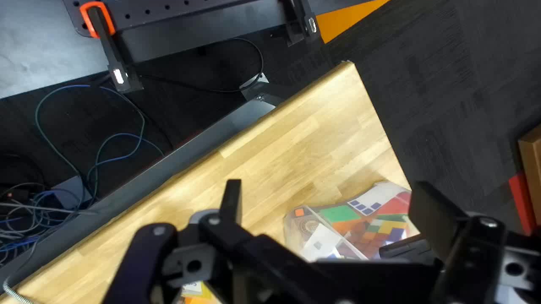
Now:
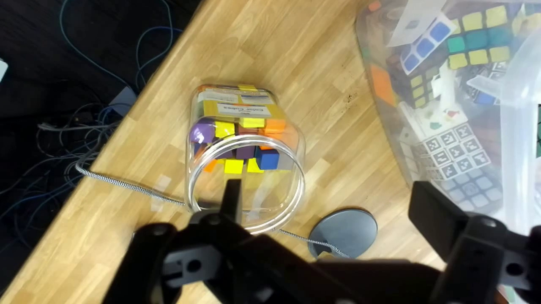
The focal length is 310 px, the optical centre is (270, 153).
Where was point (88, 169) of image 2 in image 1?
[16, 289]
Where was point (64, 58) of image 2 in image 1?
[25, 136]
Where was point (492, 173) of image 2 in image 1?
out of view
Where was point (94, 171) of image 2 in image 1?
[20, 293]
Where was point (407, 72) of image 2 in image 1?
hidden
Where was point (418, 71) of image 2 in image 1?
hidden
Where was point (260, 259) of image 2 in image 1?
on the gripper
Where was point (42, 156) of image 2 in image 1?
out of view
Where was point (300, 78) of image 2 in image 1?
hidden
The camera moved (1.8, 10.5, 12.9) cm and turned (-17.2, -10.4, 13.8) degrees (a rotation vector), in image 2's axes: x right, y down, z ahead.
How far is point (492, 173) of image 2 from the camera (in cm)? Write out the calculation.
In image 1: out of view, so can't triangulate
Depth by eye: about 34.6 cm
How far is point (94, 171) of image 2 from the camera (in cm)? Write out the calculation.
In image 1: (20, 293)
Lens distortion: small
Corrected for the turn = (20, 293) rotated by (17.2, 10.4, -13.8) degrees = (141, 222)
Parallax in y = 222 - 171 = 51 px
Pixels from centre = 222 - 153 = 69 px
Depth = (focal length * move down - pixels from centre * move ahead) / parallax = (310 * 10.5 - 69 * 12.9) / 51 = (3255 - 890.1) / 51 = 2364.9 / 51 = 46.4 cm
